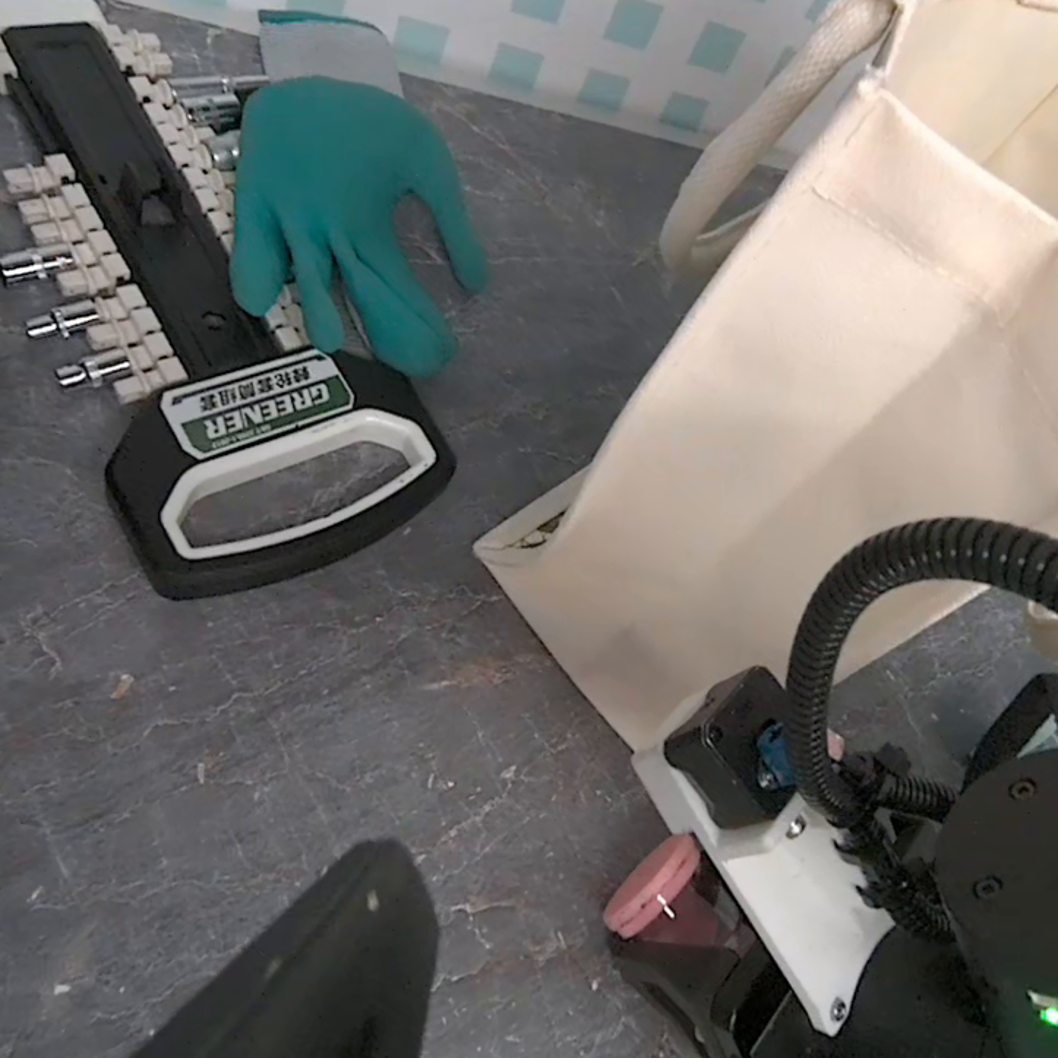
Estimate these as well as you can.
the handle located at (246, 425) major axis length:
12.3 centimetres
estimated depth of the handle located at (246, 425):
37.2 centimetres
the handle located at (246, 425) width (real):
7.7 centimetres
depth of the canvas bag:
23.2 centimetres
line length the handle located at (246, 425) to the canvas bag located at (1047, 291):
28.0 centimetres
